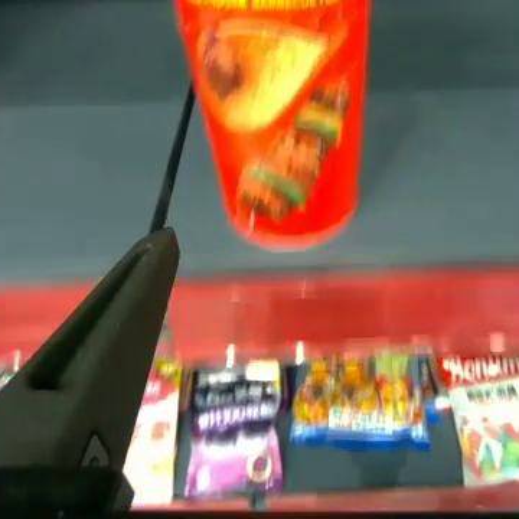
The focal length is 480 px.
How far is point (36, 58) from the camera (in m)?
0.32
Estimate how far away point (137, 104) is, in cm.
29.0
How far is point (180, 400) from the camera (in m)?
0.57
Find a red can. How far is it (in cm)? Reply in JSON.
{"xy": [278, 117], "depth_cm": 16.8}
